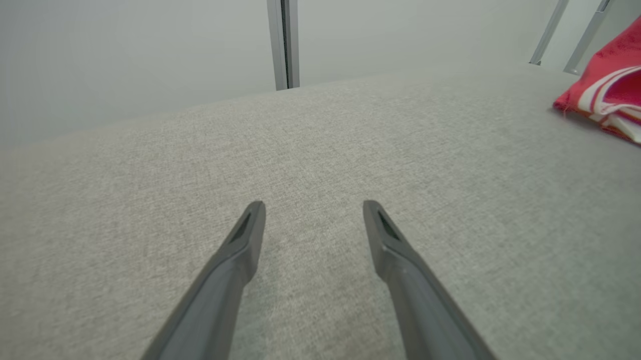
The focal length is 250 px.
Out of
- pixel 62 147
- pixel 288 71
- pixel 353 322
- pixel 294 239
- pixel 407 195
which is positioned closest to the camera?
pixel 353 322

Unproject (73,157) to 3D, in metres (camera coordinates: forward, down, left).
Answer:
(0.186, -0.026, 0.198)

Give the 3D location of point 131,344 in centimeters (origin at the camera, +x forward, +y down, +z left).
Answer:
(8.8, 5.8, 7.1)

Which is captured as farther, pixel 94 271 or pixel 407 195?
pixel 407 195

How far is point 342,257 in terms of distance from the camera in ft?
0.384

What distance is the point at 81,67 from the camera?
0.398 meters

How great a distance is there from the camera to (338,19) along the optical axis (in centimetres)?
56.0

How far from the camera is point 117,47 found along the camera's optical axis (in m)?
0.407

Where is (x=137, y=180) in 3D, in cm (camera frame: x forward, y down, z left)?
(15.9, -0.7, 12.2)

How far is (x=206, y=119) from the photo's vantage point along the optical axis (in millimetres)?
236

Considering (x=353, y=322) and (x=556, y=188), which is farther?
(x=556, y=188)

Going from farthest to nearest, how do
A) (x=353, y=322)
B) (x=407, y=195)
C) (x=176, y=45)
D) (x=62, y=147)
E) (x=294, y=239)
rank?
(x=176, y=45) > (x=62, y=147) > (x=407, y=195) > (x=294, y=239) > (x=353, y=322)

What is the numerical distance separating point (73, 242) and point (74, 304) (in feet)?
0.129

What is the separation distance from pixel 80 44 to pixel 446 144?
1.883 feet

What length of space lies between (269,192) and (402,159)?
3.89 inches

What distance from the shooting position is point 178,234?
125 mm

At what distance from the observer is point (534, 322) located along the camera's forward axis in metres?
0.098

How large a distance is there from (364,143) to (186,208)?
0.440ft

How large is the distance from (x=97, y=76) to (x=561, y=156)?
0.663 meters

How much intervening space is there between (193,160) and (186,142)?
0.033 meters

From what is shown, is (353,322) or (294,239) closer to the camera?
(353,322)

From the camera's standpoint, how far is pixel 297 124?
22.1 centimetres

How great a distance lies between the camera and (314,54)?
0.590 metres
